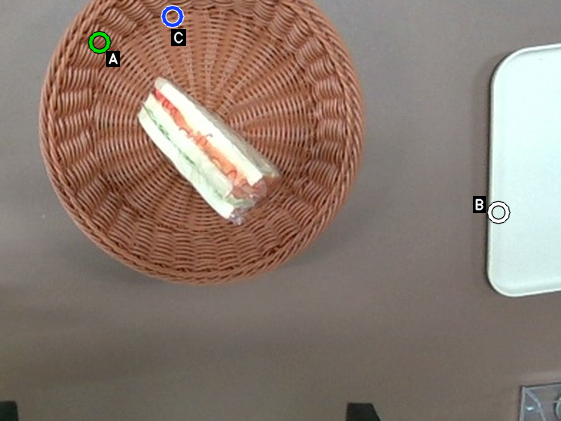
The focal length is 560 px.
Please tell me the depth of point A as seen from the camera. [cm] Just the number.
48.9

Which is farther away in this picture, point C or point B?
point B

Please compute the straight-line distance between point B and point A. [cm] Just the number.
44.3

